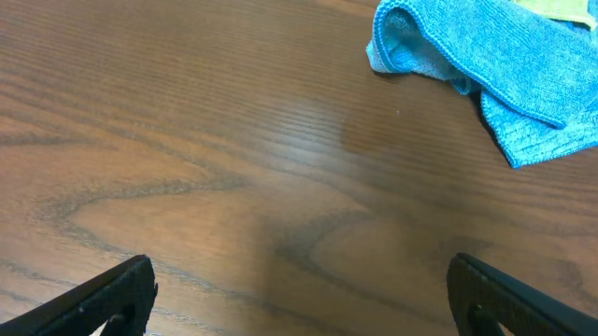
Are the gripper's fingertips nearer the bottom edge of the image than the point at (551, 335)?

Nope

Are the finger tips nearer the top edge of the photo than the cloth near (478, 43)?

Nope

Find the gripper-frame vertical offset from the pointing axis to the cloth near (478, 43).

Up: 6.3 centimeters

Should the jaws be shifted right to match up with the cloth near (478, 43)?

Yep

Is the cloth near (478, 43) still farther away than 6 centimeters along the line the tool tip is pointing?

Yep

